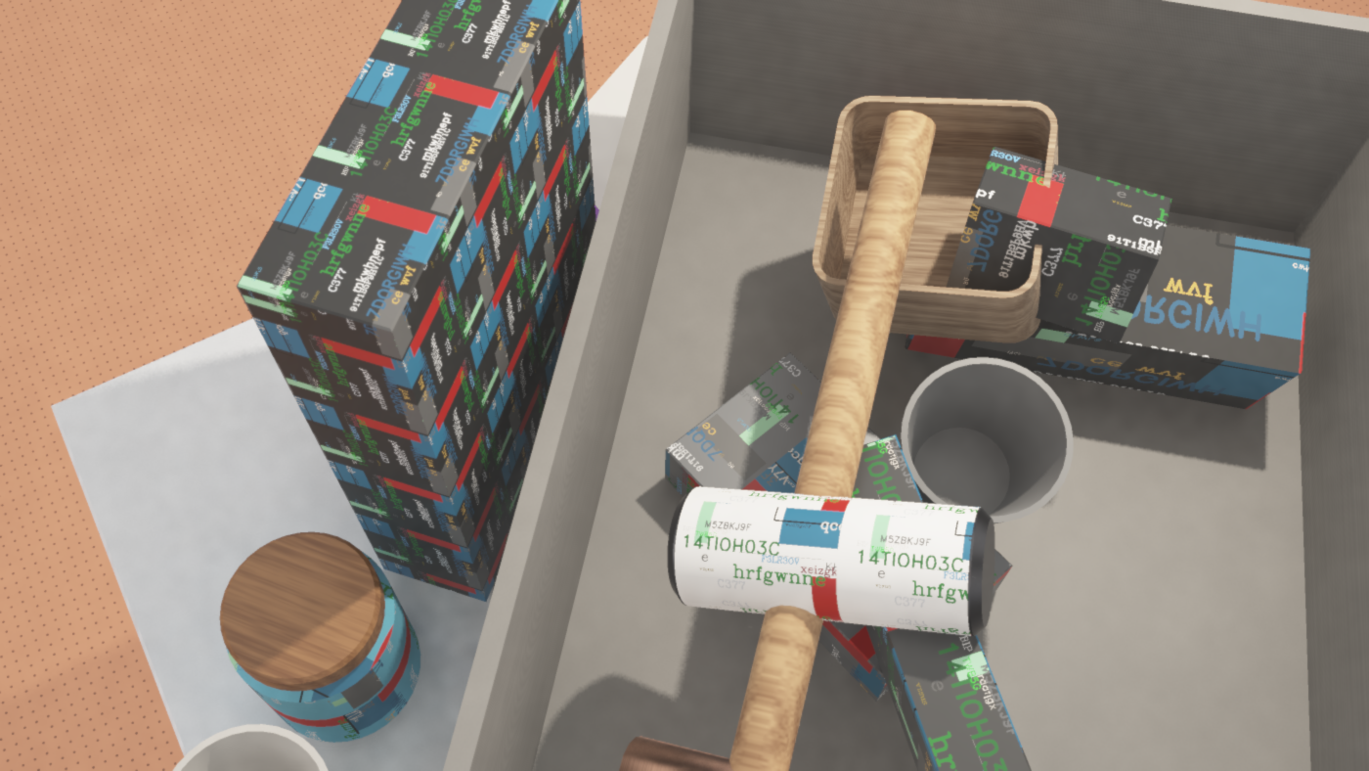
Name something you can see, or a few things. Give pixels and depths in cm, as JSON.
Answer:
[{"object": "box", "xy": [436, 274], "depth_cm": 47.4}, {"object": "can", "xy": [835, 558], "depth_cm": 53.9}]

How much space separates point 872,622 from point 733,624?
15.0cm

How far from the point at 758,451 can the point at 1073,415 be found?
192 millimetres

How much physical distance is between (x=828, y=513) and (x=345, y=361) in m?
0.207

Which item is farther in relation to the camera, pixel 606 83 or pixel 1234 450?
pixel 606 83

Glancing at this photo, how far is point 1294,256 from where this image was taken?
0.699 m

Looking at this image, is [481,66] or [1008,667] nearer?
[481,66]

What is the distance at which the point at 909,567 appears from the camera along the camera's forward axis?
52.8 centimetres

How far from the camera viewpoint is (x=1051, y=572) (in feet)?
2.304

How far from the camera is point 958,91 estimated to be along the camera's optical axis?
761 mm

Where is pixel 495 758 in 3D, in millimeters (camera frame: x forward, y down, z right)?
(535, 152, -77)

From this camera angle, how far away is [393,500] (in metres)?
0.597

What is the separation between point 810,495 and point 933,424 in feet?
0.415

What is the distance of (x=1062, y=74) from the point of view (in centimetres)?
73.4

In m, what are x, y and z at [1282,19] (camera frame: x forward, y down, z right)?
(0.671, -0.187, 0.306)

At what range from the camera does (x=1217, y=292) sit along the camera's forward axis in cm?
69.5

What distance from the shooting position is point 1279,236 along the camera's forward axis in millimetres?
810

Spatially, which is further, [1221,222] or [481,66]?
[1221,222]
